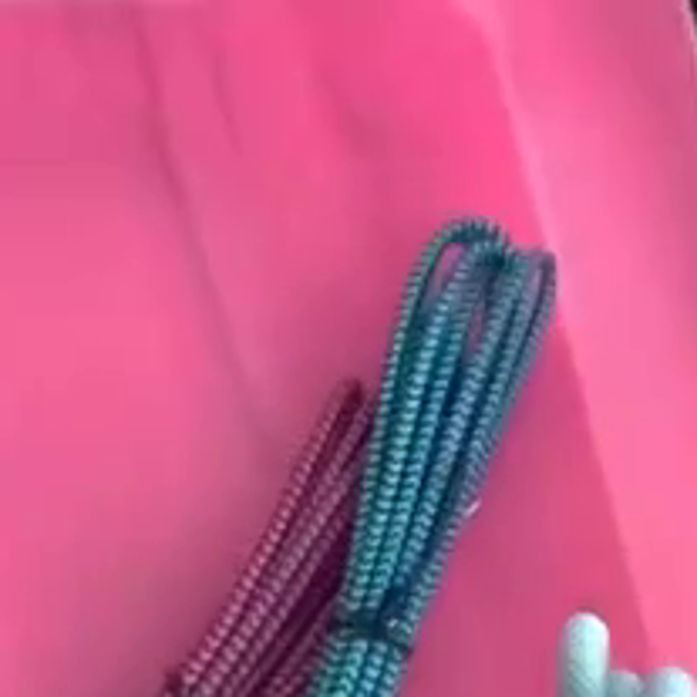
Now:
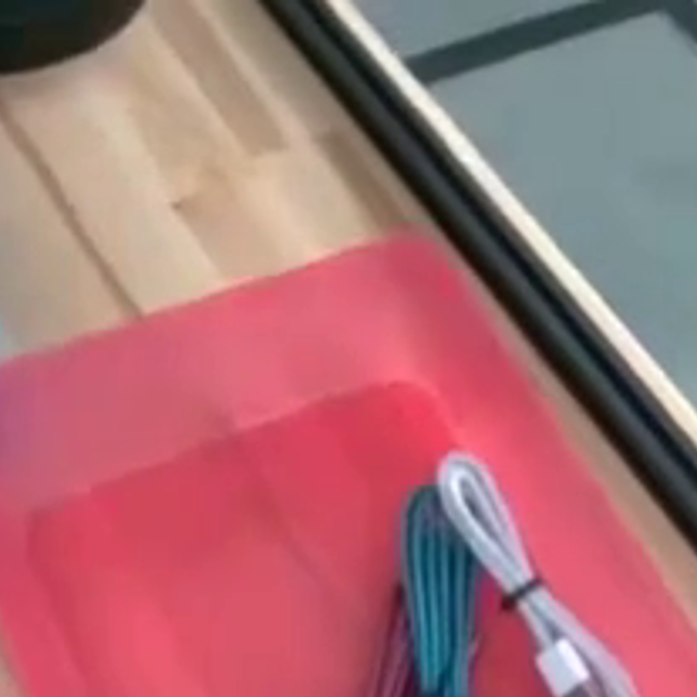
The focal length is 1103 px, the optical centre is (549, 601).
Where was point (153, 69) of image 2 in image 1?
out of view
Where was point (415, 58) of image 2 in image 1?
out of view
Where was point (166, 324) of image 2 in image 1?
out of view
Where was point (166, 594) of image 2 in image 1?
out of view
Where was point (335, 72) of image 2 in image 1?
out of view
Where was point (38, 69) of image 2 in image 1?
out of view
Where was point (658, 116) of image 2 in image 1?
out of view
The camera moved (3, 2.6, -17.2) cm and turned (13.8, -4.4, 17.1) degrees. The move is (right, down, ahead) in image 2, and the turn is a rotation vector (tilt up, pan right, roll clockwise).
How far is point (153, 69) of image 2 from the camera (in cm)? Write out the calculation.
Same point in image 1: out of view, so can't triangulate
Depth ≈ 51.7 cm
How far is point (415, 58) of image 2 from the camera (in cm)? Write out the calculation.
Same point in image 1: out of view, so can't triangulate
Depth ≈ 182.1 cm
